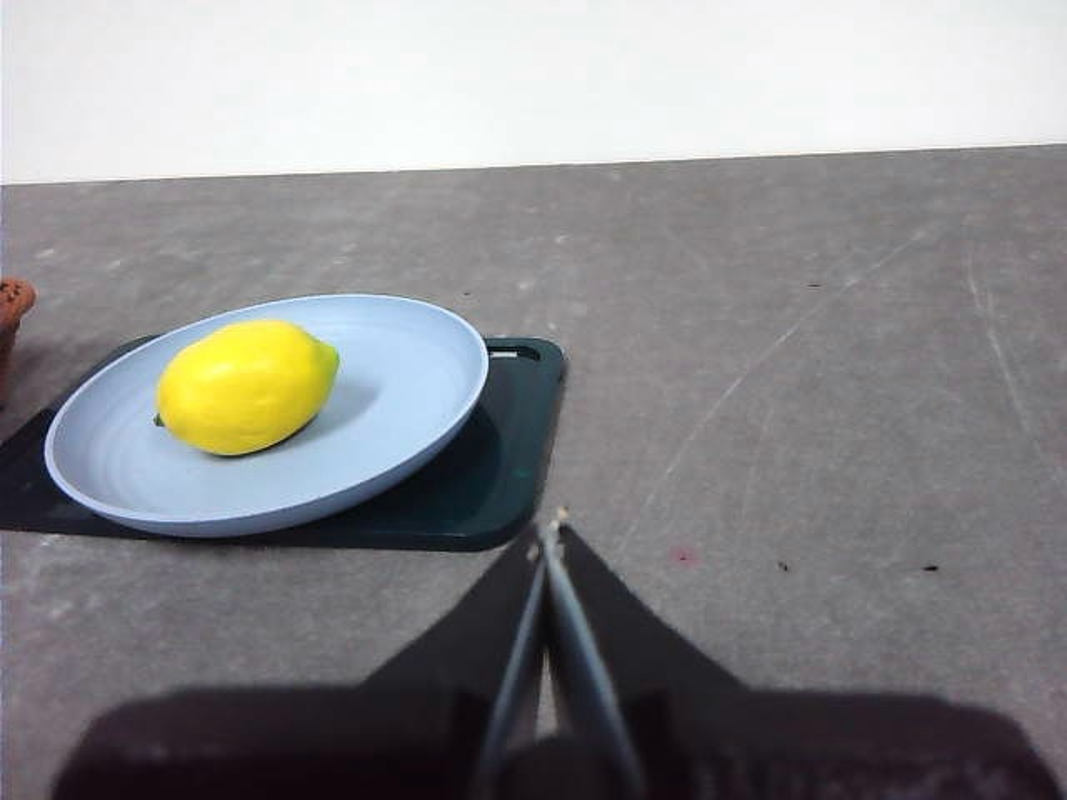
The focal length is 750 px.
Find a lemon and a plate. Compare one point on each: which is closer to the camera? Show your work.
Lemon: pixel (245, 384), depth ≈ 32.5 cm
Plate: pixel (412, 370), depth ≈ 39.8 cm
Compare the depths: 32.5 < 39.8
Closer: lemon
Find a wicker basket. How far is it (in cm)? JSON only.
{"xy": [17, 292], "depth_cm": 39.7}
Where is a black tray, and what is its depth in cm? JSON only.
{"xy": [469, 500], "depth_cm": 31.8}
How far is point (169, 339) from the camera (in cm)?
40.7
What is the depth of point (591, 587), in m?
0.104
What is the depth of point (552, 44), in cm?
68.4
